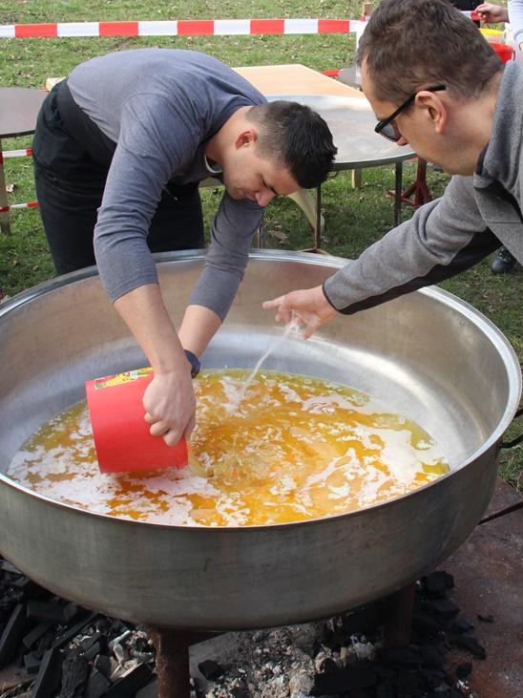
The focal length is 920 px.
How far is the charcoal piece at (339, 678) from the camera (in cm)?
227.7
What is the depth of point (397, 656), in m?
2.369
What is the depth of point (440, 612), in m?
2.598
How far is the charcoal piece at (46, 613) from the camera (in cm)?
242.6
